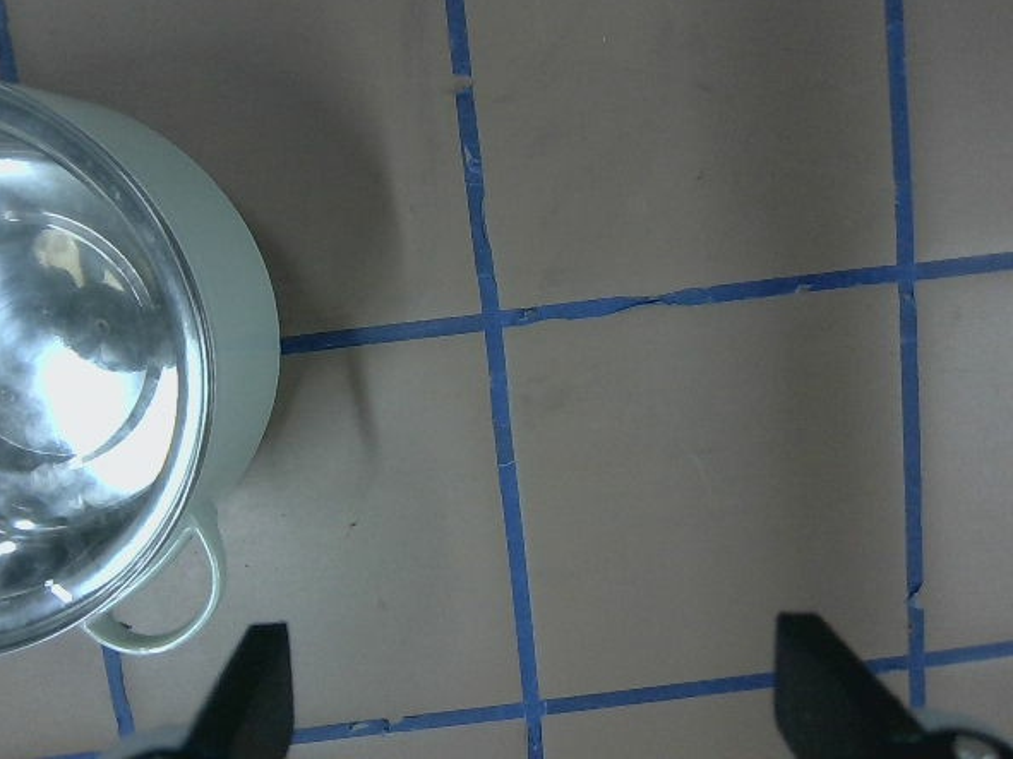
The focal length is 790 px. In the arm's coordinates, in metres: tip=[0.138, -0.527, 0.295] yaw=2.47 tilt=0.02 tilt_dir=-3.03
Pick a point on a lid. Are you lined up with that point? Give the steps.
Lid: at (62, 348)
Spot straight below the gripper: (485, 408)
Offset right in the picture ≈ -0.214 m
Offset up in the picture ≈ 0.043 m
Picture right, in the arm's axes = (cos(yaw), sin(yaw)) = (cos(2.47), sin(2.47)) = (-0.783, 0.622)
Picture up, in the arm's axes = (-sin(yaw), cos(yaw)) = (-0.622, -0.783)
Move = offset right * picture right + offset up * picture up = -0.214 * (-0.783, 0.622) + 0.043 * (-0.622, -0.783) = (0.141, -0.167) m
Target = tip + move = (0.138, -0.527) + (0.141, -0.167) = (0.279, -0.694) m
Distance to move = sqrt(0.141^2 + (-0.167)^2) = 0.219 m
Lined up (within 0.02 m)? 0.219 >= 0.02, so no
